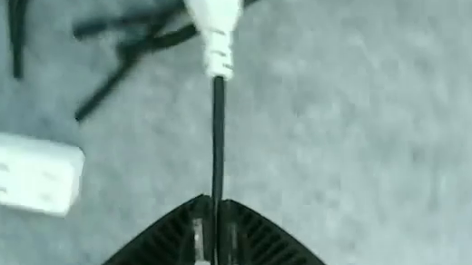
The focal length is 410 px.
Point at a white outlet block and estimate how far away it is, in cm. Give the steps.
Location: (20, 171)
Edge pixels: (8, 205), (22, 135)
Apparent size = √((22 − 8)² + (205 − 135)²) = 71 px
True size ≈ 3.4 cm
Distance = focal length × true size ÷ apparent size = 410 × 3.4 ÷ 71 = 19.6 cm
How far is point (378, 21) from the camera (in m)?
0.176
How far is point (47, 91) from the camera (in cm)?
19.1
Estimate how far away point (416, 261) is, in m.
0.232
